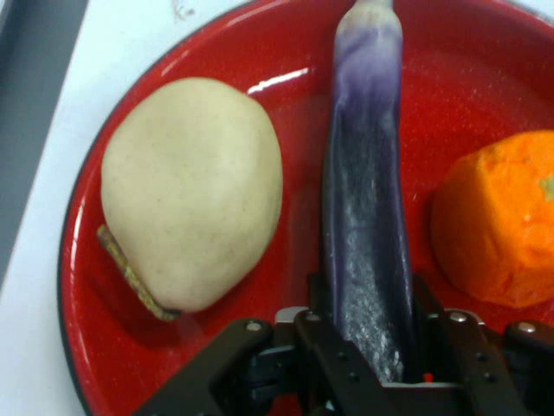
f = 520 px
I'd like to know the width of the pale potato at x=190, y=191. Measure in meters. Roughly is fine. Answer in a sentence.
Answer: The real-world width of the pale potato at x=190, y=191 is close to 0.08m.
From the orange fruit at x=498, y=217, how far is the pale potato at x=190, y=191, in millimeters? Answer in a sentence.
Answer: The distance of the orange fruit at x=498, y=217 from the pale potato at x=190, y=191 is about 104mm.
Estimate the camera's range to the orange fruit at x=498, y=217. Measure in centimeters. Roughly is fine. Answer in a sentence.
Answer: Seen from the camera, the orange fruit at x=498, y=217 lies at a depth of 17cm.
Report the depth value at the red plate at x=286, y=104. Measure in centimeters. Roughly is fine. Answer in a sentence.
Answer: Relative to the camera, the red plate at x=286, y=104 sits at a depth of 26cm.
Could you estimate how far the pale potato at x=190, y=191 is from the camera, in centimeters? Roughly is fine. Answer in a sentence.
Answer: The pale potato at x=190, y=191 is at a depth of 18cm.
